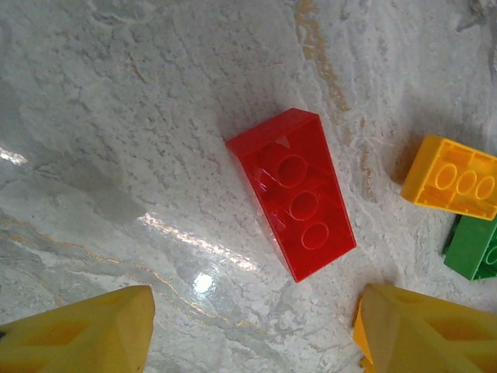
**Question:** Along the approach direction, how far must the gripper still advance to reach the orange brick seen at [450, 177]? Answer in centimetres. Roughly is fine. Don't use digits.
**Answer:** six centimetres

**Question:** Is the long red brick seen at [291, 203] less than 2 centimetres from the gripper's fingertips?
**Answer:** no

**Question:** Robot, how far are your fingertips from the green brick seen at [474, 247]? Answer in centimetres. Roughly is fine. Don't use digits.
**Answer:** sixteen centimetres

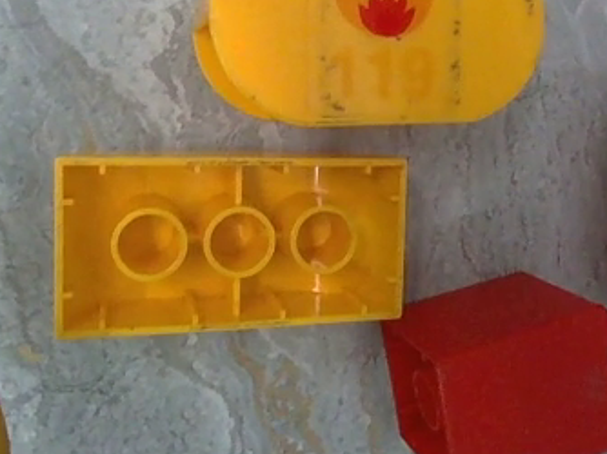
**Question:** Along the approach direction, how far must the gripper still advance to reach the upside-down yellow lego seen at [231, 244]? Answer in centimetres. Roughly is fine. Don't use digits.
**Answer:** four centimetres

**Question:** Is the red cube lego seen at [504, 384] less than 3 centimetres from the gripper's fingertips?
**Answer:** no

**Question:** Robot, how far are your fingertips from the rounded yellow flame-marked lego seen at [375, 17]? Answer in centimetres. Roughly is fine. Don't use digits.
**Answer:** seven centimetres

